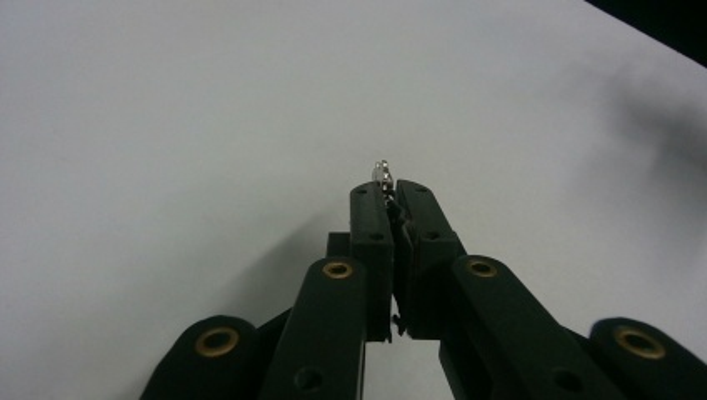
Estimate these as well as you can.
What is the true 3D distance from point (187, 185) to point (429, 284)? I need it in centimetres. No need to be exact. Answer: 11 cm
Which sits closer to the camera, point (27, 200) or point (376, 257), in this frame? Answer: Point (376, 257)
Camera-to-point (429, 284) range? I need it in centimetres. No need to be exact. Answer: 8 cm
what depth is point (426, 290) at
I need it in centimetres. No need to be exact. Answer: 8 cm
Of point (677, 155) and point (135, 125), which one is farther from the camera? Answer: Point (677, 155)
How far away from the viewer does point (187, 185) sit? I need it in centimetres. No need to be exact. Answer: 15 cm
